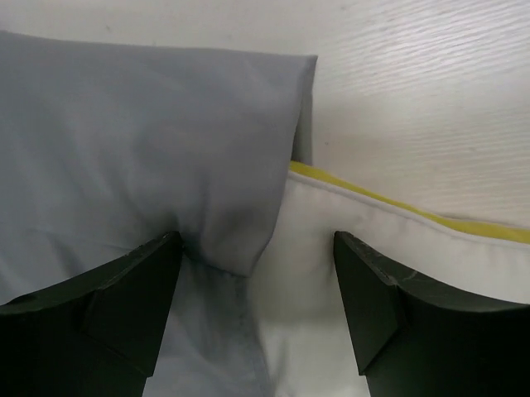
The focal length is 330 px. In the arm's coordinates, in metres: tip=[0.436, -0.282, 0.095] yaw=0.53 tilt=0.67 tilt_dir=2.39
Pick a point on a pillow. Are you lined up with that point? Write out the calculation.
Pillow: pixel (310, 240)
Where the gripper would land if lowered straight down: (257, 235)
Error right in the image ≈ 0.025 m
Error up in the image ≈ -0.003 m
Image right, in the arm's axes = (cos(yaw), sin(yaw)) = (cos(0.53), sin(0.53)) = (0.863, 0.506)
Image up, in the arm's axes = (-sin(yaw), cos(yaw)) = (-0.506, 0.863)
Move = error right · image right + error up · image up = 0.025 · (0.863, 0.506) + (-0.003) · (-0.506, 0.863) = (0.023, 0.010) m
Goal = tip + move = (0.436, -0.282) + (0.023, 0.010) = (0.459, -0.272) m
Length of the move = √(0.023² + 0.010²) = 0.025 m
Lined up (within 0.02 m)? 0.025 ≥ 0.02, so no
